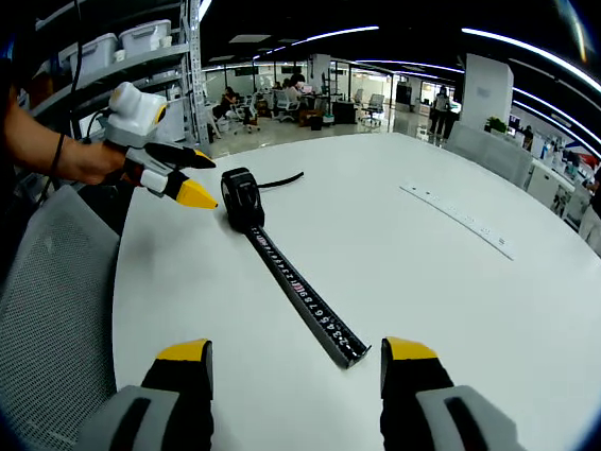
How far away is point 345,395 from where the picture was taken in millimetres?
147

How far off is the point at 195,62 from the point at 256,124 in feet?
12.537

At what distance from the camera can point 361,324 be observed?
207 millimetres

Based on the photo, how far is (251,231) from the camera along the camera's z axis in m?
0.322

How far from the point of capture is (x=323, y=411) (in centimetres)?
13.6

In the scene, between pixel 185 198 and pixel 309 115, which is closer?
pixel 185 198

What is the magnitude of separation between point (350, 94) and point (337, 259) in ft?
20.302

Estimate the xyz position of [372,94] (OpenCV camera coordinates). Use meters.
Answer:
(1.904, -3.511, 5.062)

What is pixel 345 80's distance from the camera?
17.072 ft

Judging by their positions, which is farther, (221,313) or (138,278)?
(138,278)

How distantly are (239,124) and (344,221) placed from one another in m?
4.695

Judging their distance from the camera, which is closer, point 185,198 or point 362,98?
point 185,198

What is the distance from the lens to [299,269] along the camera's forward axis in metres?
0.273

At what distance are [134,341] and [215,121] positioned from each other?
4.761 metres

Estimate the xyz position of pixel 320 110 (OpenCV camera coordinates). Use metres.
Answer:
(0.439, -2.575, 4.562)

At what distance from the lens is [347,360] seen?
16.4cm

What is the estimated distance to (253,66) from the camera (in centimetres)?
494.8

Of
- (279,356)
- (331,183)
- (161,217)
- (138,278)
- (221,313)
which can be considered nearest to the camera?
(279,356)

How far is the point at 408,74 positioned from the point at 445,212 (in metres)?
6.828

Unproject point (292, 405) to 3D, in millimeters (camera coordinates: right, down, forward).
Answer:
(-6, 148, 141)

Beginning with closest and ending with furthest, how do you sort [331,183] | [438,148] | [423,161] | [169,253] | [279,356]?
[279,356], [169,253], [331,183], [423,161], [438,148]

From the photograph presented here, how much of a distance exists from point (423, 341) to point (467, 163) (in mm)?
845

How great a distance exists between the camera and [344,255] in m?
0.293
